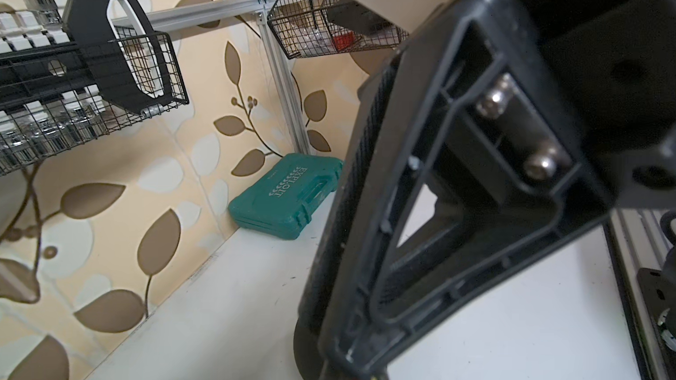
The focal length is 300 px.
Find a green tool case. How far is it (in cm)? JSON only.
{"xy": [274, 207], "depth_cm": 63.5}
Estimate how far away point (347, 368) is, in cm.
7.4
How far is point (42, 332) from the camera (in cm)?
42.0
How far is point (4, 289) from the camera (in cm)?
38.4
